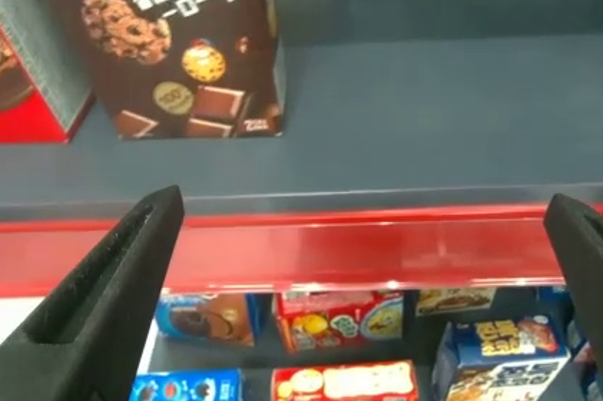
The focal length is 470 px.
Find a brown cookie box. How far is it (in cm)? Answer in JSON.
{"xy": [172, 29], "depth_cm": 19.4}
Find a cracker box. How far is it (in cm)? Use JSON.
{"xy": [331, 398], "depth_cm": 45.1}
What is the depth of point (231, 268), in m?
0.22
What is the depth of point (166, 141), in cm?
23.7
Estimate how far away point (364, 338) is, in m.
0.55
